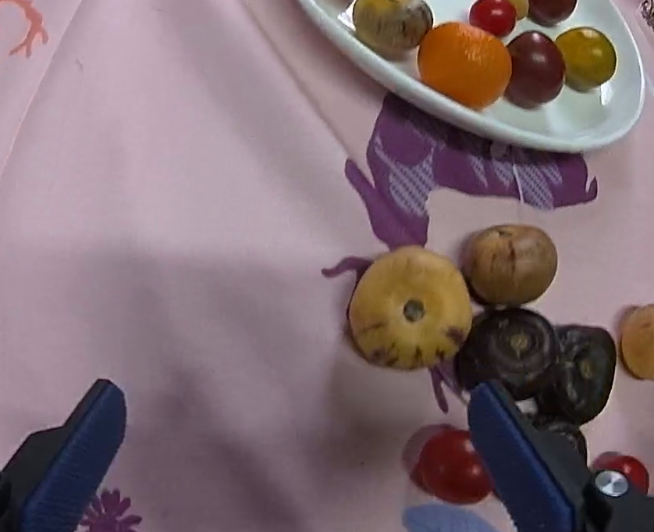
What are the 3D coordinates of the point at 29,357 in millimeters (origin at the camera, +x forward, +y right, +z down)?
(158, -115, 36)

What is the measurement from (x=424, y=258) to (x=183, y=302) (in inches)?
3.66

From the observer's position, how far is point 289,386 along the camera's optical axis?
181mm

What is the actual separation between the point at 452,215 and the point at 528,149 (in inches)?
2.84

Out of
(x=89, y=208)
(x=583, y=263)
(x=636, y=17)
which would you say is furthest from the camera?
(x=636, y=17)

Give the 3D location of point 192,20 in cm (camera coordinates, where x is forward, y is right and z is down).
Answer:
(21.9, -6.8, -12.7)

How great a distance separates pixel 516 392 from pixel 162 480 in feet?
0.456

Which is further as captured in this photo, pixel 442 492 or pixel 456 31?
pixel 456 31

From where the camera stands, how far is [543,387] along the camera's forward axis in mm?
178

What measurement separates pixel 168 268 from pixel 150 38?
0.405 feet

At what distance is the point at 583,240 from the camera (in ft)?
0.771

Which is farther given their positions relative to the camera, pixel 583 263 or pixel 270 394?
pixel 583 263

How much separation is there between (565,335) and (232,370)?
0.474 ft

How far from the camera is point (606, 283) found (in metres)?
0.231

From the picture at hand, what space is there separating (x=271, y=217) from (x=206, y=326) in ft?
0.175

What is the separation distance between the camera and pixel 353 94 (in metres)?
0.228

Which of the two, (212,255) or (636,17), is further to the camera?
(636,17)

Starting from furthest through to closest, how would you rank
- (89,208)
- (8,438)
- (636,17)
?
(636,17) → (89,208) → (8,438)

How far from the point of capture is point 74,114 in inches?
7.52

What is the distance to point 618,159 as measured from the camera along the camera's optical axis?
0.263 meters

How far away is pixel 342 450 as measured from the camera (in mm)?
178

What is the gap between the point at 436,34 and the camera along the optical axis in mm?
204

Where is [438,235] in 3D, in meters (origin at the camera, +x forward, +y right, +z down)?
(0.215, 0.051, -0.014)
